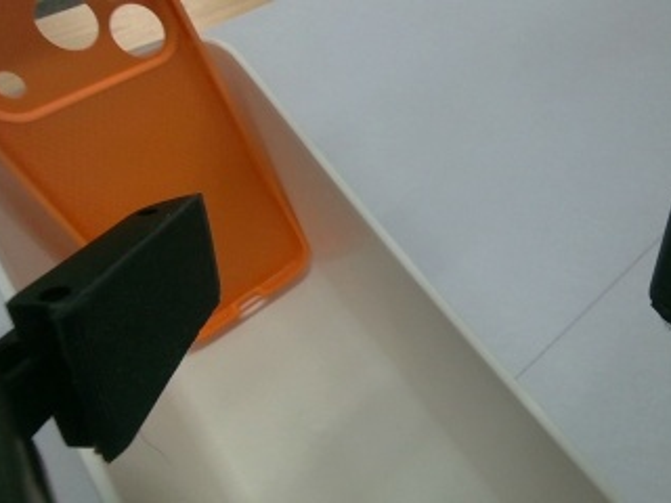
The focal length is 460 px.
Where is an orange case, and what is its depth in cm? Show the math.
Position in the image: (118, 137)
Edge pixels: (52, 212), (208, 63)
Span in pixels = √((208 - 52)² + (212 - 63)²) = 216 px
Real span ≈ 7.7 cm
Distance = focal length · real span / span in pixels = 460 · 7.7 / 216 = 16.4 cm
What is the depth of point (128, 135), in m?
0.165
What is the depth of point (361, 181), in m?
0.261
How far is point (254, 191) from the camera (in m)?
0.199
